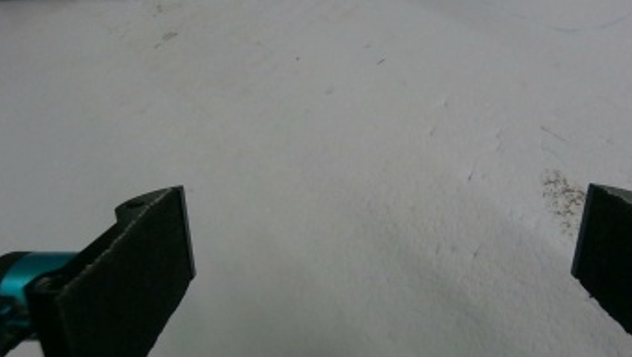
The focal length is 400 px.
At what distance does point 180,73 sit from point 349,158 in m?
0.11

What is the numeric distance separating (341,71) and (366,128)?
41 millimetres

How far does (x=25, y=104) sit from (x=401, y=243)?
0.688 feet

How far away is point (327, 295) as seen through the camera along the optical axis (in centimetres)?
14.2

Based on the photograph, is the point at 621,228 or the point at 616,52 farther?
the point at 616,52

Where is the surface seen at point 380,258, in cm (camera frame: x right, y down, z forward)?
(2.4, 2.9, 14.7)

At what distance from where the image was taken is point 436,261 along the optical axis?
14.3cm

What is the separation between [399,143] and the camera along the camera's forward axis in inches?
6.91

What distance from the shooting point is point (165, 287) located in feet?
0.28

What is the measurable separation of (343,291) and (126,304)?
84 millimetres

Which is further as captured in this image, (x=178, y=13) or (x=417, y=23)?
(x=178, y=13)

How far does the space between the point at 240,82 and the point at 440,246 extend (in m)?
0.13

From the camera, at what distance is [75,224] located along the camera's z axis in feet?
0.57

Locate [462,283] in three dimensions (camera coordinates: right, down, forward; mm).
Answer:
(51, 37, 137)

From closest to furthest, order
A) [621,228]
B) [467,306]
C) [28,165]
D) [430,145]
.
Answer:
[621,228] → [467,306] → [430,145] → [28,165]

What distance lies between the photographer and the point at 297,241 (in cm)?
15.5

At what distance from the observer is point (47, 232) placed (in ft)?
0.57

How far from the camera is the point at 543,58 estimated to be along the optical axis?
19.4cm

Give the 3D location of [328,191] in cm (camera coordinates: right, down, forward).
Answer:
(0.6, 0.5, 16.6)

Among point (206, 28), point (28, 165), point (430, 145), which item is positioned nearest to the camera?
point (430, 145)

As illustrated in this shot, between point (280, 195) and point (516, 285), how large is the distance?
0.311 feet

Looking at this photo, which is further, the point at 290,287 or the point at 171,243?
the point at 290,287

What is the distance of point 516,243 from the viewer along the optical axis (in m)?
0.14
